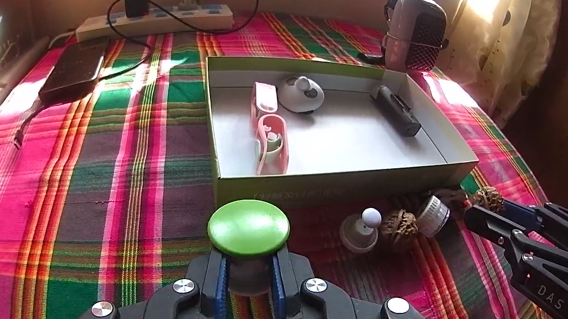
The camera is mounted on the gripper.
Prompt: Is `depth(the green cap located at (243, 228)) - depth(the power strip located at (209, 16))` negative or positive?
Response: negative

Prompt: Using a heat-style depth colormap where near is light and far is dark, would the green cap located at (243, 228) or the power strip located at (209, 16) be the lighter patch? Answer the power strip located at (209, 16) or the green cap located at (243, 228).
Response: the green cap

